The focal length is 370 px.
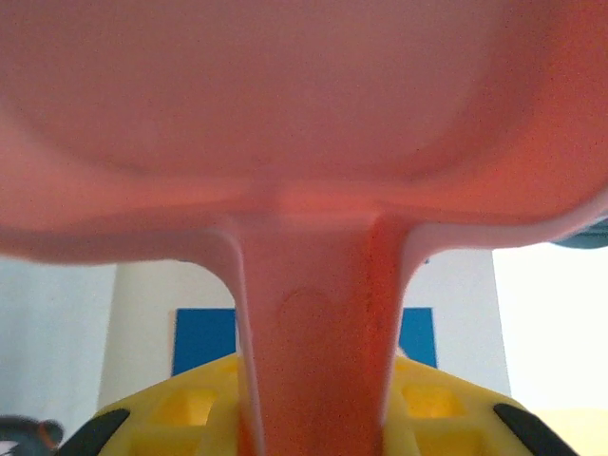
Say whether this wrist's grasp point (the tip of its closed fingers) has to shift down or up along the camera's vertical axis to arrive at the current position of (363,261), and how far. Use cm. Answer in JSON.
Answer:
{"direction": "up", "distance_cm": 2.9}

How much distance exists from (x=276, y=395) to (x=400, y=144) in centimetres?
6.1

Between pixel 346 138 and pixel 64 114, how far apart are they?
2.45 inches

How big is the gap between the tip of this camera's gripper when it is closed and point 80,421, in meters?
0.759

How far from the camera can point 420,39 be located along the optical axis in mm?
86

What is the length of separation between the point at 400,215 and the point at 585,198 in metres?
0.034

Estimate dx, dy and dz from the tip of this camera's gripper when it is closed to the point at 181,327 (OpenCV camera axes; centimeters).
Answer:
(-27.8, 19.0, 74.5)

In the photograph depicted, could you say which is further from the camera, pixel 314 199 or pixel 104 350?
pixel 104 350

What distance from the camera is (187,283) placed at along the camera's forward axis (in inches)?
34.16

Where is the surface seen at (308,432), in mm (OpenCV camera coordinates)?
(1, 37, 67)

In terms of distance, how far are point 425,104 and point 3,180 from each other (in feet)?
0.289

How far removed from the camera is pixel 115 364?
795 millimetres

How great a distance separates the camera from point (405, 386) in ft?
0.236

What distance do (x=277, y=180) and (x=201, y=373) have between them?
1.73 inches

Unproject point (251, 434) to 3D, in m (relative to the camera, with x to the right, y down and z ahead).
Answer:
(-0.010, 0.037, 0.066)

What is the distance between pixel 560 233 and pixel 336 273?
0.134ft

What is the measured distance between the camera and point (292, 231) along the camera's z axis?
0.204 feet

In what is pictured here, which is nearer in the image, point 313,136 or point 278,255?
point 278,255

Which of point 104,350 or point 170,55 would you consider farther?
point 104,350

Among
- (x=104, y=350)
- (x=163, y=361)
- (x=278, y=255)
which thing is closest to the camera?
(x=278, y=255)

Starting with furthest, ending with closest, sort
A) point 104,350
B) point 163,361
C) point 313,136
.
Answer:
point 163,361 > point 104,350 > point 313,136

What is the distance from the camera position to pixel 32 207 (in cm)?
6.2

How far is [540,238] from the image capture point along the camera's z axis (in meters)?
0.065

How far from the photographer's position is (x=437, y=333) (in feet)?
2.856

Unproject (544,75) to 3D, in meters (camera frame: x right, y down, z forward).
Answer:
(0.055, -0.035, 0.084)

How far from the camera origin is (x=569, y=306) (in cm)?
104.3

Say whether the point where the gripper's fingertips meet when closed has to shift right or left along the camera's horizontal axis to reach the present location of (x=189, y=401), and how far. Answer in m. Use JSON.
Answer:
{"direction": "left", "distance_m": 0.024}
